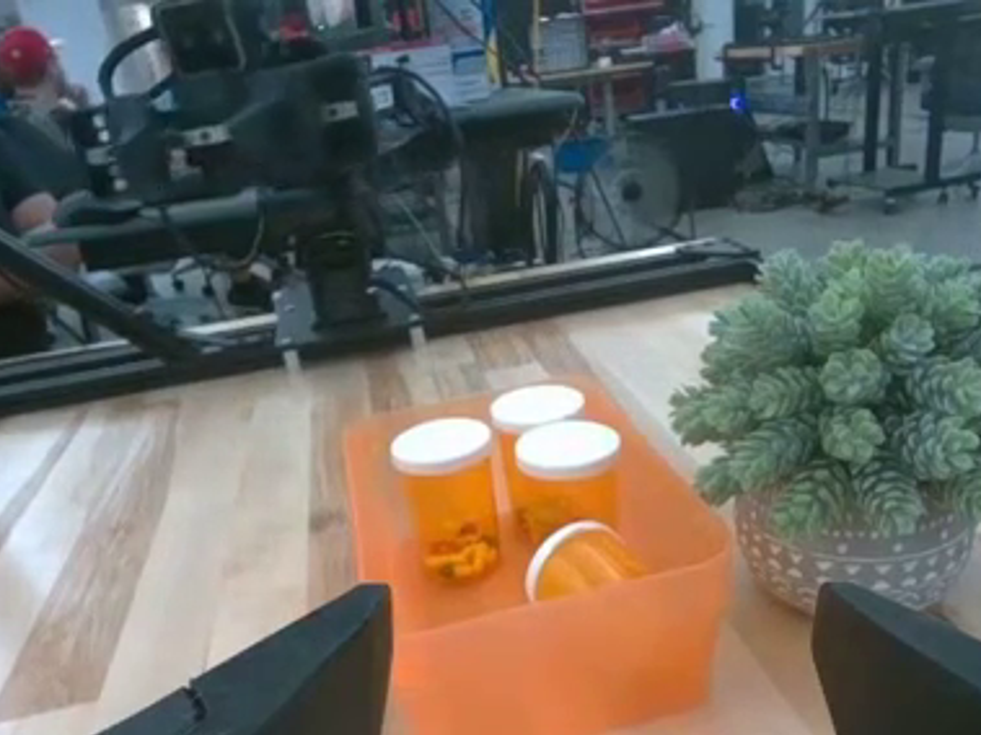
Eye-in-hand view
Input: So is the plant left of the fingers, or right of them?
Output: right
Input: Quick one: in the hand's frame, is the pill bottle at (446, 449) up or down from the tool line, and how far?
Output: 6.6 cm down
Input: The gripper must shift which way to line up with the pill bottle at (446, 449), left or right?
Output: left
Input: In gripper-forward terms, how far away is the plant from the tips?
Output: 18.5 cm
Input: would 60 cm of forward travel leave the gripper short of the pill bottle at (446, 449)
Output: no
